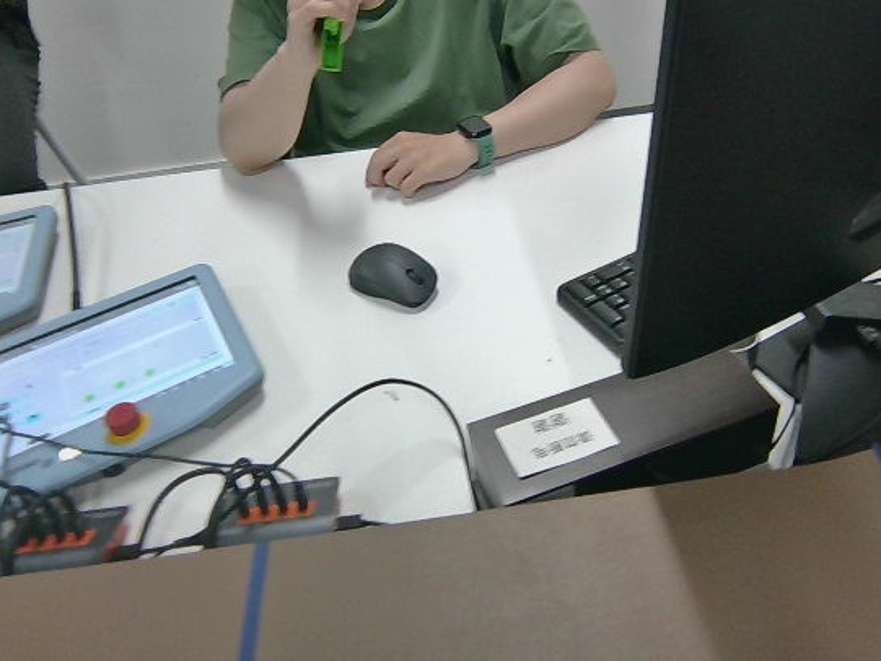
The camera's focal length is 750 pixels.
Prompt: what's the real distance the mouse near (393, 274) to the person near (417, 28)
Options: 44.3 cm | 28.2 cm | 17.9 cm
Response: 44.3 cm

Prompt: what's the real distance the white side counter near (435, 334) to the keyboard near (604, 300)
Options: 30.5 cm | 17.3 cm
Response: 17.3 cm

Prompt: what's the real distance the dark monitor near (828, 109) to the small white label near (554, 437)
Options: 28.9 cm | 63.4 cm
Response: 28.9 cm

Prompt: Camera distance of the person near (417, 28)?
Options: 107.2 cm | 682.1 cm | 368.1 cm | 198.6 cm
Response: 107.2 cm

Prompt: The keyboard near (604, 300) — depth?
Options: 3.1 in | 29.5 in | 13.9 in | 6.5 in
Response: 29.5 in

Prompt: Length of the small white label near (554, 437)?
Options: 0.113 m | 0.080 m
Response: 0.080 m

